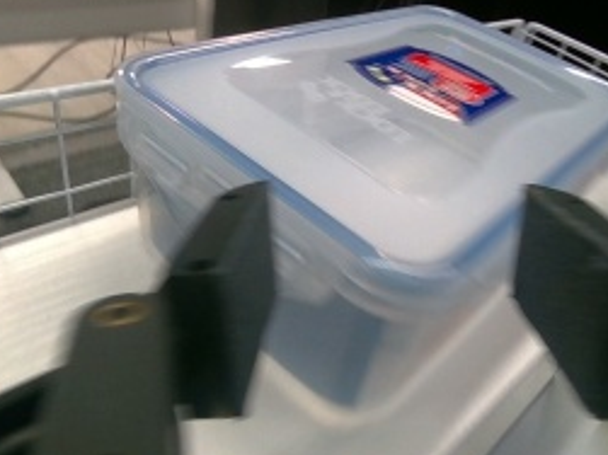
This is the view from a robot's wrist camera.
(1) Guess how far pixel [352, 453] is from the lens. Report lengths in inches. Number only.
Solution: 13.5
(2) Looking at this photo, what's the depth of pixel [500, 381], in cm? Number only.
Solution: 40.7
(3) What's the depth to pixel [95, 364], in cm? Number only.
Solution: 6.7
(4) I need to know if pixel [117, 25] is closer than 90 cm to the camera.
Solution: Nope
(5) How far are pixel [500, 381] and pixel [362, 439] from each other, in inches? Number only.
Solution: 5.2
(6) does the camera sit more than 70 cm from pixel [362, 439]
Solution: Nope
